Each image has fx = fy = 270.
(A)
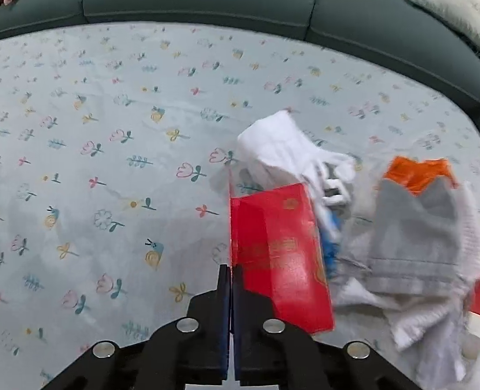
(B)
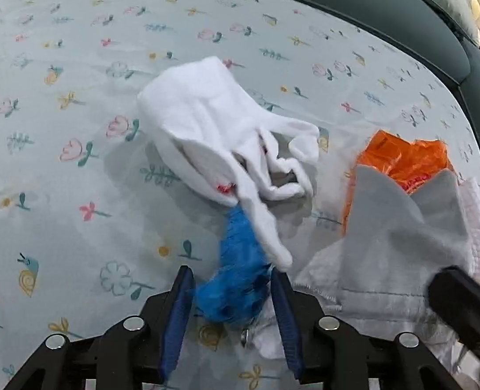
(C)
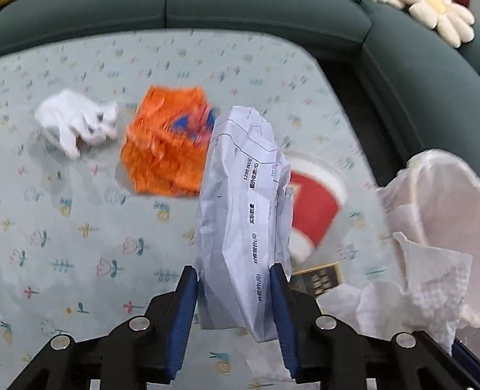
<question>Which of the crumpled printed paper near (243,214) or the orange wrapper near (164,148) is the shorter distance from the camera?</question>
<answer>the crumpled printed paper</answer>
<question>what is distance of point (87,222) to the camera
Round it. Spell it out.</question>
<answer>twenty-one centimetres</answer>
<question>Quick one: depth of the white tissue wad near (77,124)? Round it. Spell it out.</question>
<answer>twenty-three centimetres</answer>
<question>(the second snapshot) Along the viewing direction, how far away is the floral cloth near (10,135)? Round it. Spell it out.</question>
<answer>twelve centimetres</answer>
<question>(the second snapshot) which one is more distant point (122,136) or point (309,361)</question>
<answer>point (122,136)</answer>
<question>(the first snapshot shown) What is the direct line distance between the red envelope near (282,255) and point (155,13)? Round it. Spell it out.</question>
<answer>seventy-six centimetres</answer>
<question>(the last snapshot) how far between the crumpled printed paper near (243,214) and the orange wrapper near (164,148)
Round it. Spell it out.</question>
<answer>fourteen centimetres</answer>
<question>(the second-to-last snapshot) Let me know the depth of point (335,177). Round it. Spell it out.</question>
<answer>sixteen centimetres</answer>
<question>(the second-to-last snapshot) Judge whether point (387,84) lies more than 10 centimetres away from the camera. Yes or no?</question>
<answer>yes</answer>
